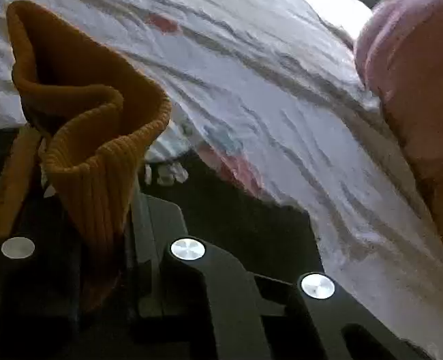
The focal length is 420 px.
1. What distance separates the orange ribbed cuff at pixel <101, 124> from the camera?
94 mm.
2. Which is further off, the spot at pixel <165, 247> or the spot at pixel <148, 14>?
The spot at pixel <148, 14>.
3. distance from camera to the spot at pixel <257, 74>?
654 mm.
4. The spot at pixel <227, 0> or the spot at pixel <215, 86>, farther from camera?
The spot at pixel <227, 0>.
